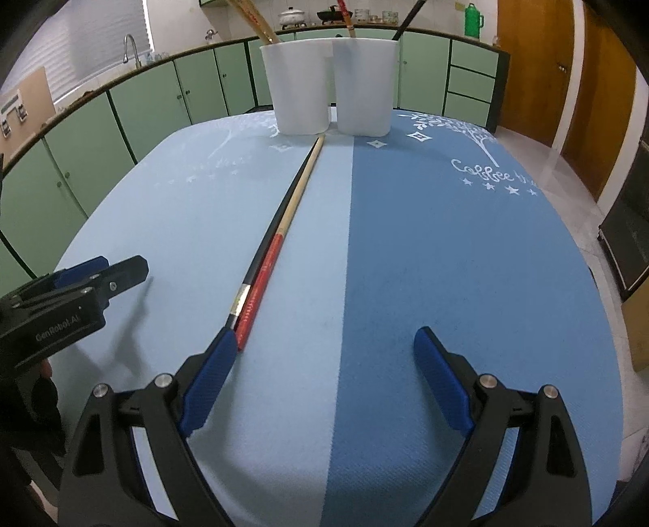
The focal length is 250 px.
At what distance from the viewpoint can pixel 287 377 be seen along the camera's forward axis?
11.0 cm

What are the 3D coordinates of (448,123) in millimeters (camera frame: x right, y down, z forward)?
(185, -213, 298)

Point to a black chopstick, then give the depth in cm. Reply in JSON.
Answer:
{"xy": [268, 243], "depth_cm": 15.8}

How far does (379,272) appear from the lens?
0.472ft

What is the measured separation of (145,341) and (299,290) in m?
0.107

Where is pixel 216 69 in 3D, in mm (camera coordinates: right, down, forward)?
(-820, -1468, 1299)

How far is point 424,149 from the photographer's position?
0.785 ft

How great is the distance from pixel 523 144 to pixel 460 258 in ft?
7.934

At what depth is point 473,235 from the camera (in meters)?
0.158

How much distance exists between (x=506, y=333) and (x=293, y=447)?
12.7 centimetres

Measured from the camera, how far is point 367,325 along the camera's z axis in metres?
0.124

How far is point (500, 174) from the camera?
0.694ft

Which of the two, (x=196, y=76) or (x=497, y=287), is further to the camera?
(x=196, y=76)

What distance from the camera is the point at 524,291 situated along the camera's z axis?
0.126m

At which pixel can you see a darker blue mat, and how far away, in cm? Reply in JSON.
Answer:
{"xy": [467, 264], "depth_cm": 14.3}

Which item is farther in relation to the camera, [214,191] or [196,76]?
[196,76]

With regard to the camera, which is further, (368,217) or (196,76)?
(196,76)

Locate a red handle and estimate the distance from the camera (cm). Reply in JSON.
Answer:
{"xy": [262, 278], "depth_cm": 14.2}

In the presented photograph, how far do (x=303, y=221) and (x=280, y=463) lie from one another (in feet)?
0.493

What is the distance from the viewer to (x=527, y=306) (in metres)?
0.119
